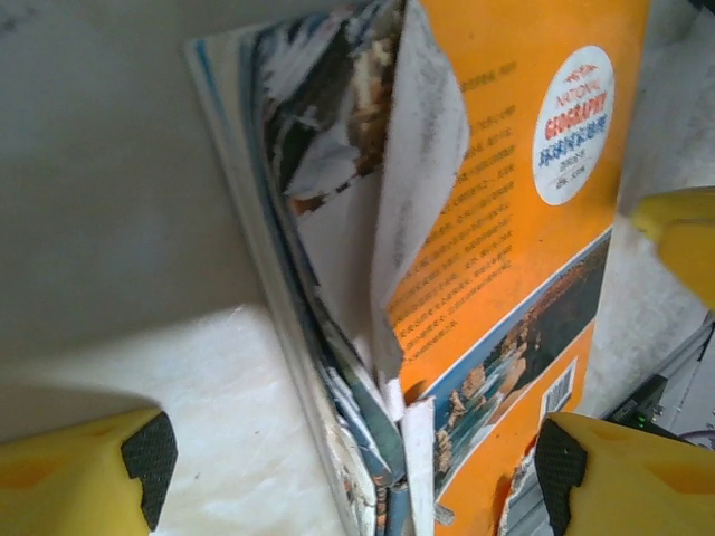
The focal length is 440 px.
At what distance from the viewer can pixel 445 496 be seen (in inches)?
6.68

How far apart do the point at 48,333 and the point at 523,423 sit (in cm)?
19.7

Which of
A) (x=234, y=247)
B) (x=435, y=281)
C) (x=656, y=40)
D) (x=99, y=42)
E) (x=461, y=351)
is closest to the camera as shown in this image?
(x=99, y=42)

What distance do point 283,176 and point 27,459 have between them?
6.4 cm

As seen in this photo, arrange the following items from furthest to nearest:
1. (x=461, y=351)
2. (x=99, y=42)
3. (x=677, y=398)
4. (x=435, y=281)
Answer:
(x=677, y=398) → (x=461, y=351) → (x=435, y=281) → (x=99, y=42)

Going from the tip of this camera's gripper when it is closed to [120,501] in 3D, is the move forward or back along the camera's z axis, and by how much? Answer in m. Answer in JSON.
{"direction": "back", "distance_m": 0.019}

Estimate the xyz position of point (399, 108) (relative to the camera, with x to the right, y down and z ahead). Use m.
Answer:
(0.010, -0.033, 0.089)

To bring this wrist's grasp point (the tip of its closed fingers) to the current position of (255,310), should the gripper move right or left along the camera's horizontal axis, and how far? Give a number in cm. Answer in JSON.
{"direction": "left", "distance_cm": 2.2}

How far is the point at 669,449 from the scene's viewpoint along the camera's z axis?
0.240ft

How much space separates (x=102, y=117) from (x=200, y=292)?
35 mm

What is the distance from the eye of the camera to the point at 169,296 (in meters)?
0.084

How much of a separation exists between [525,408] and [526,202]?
0.107 m

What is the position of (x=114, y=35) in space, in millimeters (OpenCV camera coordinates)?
(-35, -35, 65)

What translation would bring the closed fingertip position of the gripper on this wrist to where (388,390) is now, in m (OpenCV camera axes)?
(0.009, -0.003, 0.023)

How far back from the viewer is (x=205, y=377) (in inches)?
3.73

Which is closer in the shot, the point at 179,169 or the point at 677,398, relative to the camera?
the point at 179,169

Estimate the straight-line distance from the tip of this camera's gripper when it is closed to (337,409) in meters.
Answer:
0.020

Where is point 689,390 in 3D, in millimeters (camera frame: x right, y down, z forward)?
(468, 163, 598)

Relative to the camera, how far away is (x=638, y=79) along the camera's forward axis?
0.593 feet

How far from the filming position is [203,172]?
8.0 centimetres

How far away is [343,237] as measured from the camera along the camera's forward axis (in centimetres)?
9.6

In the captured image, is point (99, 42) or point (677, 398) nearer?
point (99, 42)

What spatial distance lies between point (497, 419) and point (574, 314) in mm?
63

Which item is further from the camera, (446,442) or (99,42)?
(446,442)

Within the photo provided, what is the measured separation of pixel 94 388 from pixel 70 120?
4.7 cm

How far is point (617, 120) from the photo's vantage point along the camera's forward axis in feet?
0.539

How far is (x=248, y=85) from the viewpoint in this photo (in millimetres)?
77
